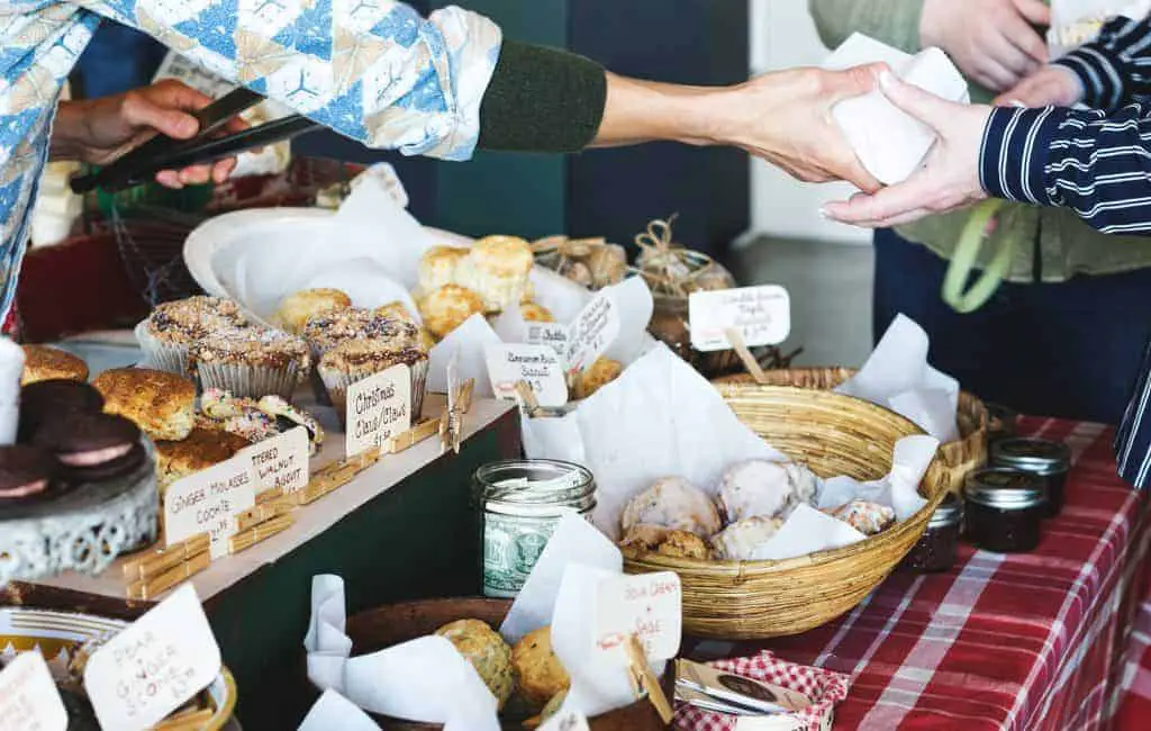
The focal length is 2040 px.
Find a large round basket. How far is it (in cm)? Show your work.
Pixel: (818, 572)
Endpoints: (728, 637), (876, 406)
Apparent span = √((876 − 728)² + (637 − 406)²) = 274 px
Physical span ≈ 19.7 cm
Depth = focal length × physical span / apparent span = 2040 × 19.7 / 274 = 146.7 cm
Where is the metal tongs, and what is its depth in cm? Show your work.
Pixel: (197, 145)
Endpoints: (73, 187), (300, 115)
Apparent span = √((300 − 73)² + (187 − 115)²) = 238 px
Physical span ≈ 20.7 cm
Depth = focal length × physical span / apparent span = 2040 × 20.7 / 238 = 177.4 cm
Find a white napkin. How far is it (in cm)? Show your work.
Pixel: (882, 117)
Endpoints: (881, 182), (899, 51)
Apparent span = √((899 − 881)² + (182 − 51)²) = 132 px
Physical span ≈ 11.6 cm
Depth = focal length × physical span / apparent span = 2040 × 11.6 / 132 = 179.3 cm
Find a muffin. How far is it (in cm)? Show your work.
Pixel: (251, 361)
Endpoints: (189, 359), (309, 363)
Apparent span = √((309 − 189)² + (363 − 359)²) = 120 px
Physical span ≈ 8.9 cm
Depth = focal length × physical span / apparent span = 2040 × 8.9 / 120 = 151.3 cm
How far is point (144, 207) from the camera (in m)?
2.09
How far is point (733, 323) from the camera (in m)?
1.80
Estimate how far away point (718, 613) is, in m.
1.45
